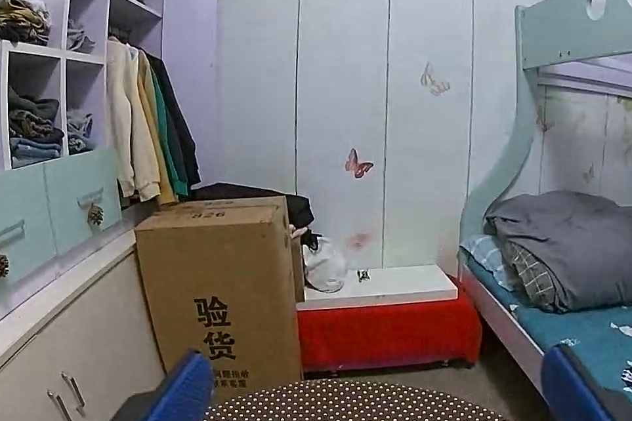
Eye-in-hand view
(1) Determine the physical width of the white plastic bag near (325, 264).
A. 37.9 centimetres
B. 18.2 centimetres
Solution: B.
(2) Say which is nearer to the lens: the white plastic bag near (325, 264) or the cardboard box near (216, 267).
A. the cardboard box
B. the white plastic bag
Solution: A.
